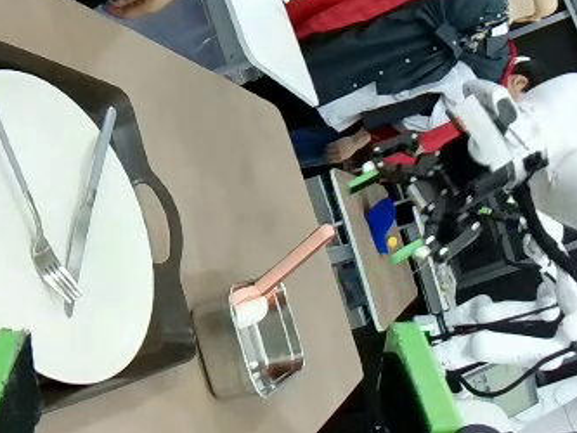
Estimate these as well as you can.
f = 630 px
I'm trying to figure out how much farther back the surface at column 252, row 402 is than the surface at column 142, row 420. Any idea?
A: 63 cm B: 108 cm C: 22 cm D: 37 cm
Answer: C
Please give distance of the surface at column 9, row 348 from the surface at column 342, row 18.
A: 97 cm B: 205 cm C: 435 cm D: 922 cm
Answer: B
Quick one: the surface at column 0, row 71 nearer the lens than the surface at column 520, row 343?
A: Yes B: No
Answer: A
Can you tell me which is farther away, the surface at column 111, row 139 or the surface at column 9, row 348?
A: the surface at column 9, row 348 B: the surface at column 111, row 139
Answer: B
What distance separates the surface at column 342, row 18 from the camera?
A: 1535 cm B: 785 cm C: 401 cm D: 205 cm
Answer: D
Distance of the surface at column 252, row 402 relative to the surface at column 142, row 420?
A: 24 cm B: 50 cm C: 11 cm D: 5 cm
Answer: A
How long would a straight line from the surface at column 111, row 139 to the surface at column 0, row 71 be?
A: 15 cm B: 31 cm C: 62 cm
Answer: A
